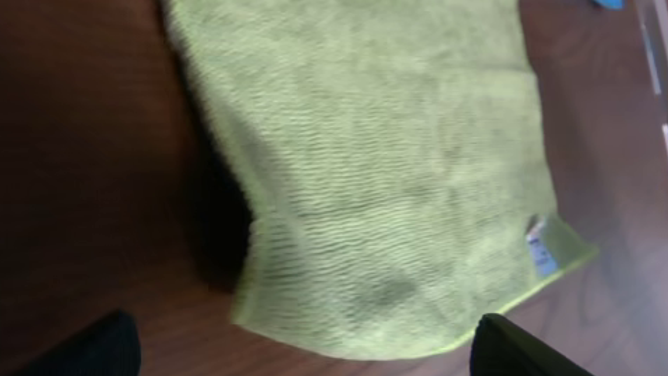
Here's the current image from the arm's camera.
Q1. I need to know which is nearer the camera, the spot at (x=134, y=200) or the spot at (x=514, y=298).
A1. Between the spot at (x=134, y=200) and the spot at (x=514, y=298), the one more in the foreground is the spot at (x=134, y=200).

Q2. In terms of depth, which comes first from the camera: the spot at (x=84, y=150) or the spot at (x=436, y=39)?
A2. In the comparison between the spot at (x=84, y=150) and the spot at (x=436, y=39), the closer to the camera is the spot at (x=84, y=150).

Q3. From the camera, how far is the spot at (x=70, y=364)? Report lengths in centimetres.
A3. Measured from the camera, the spot at (x=70, y=364) is 6.8 cm away.

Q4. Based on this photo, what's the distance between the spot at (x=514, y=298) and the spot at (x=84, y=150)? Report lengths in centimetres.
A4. The actual distance between the spot at (x=514, y=298) and the spot at (x=84, y=150) is close to 24.1 cm.

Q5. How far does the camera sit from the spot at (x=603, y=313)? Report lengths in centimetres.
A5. The camera sees the spot at (x=603, y=313) at a depth of 41.7 cm.

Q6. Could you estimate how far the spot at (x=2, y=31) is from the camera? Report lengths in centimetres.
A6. From the viewpoint of this photo, the spot at (x=2, y=31) is 10.2 cm away.

